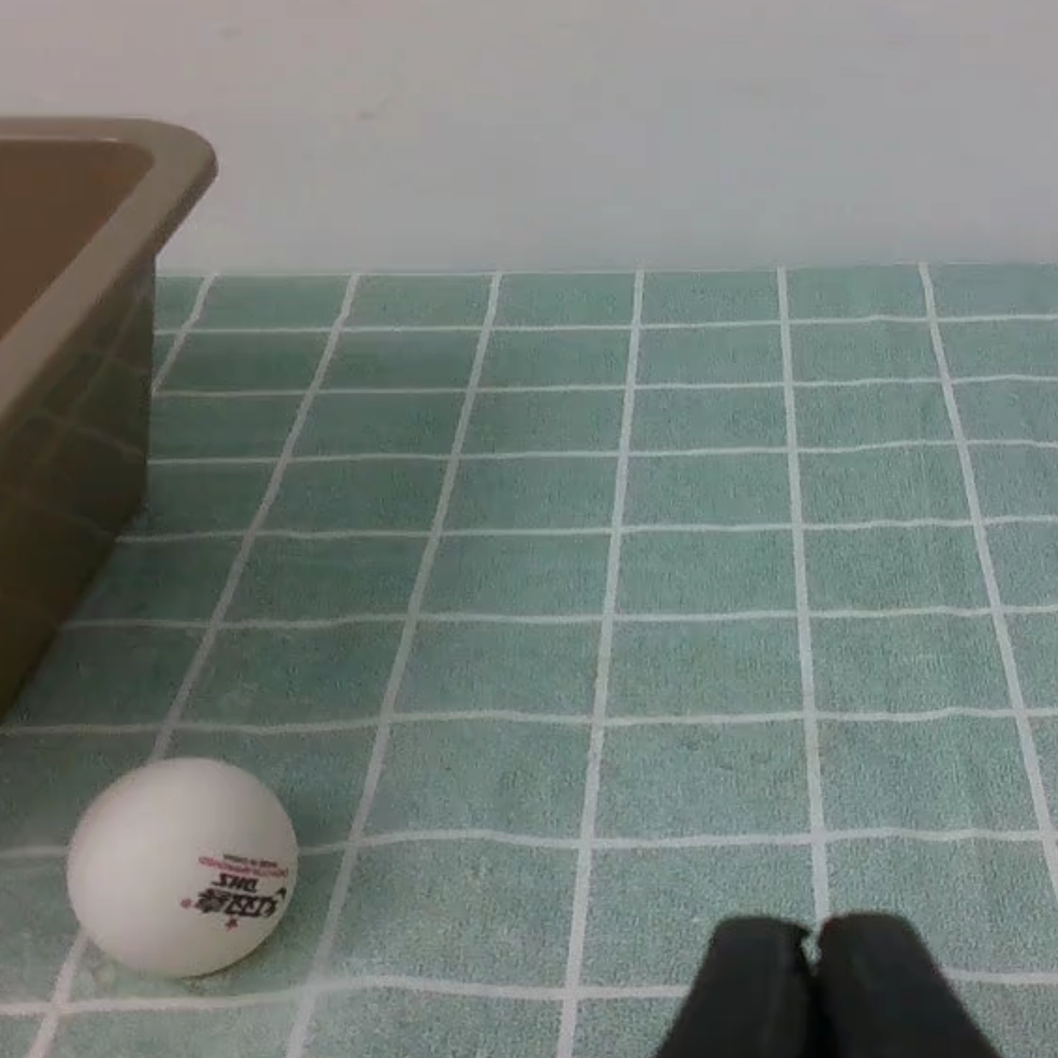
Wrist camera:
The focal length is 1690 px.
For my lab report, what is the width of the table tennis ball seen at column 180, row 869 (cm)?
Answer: 4.0 cm.
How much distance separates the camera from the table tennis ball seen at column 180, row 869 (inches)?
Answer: 11.9 in.
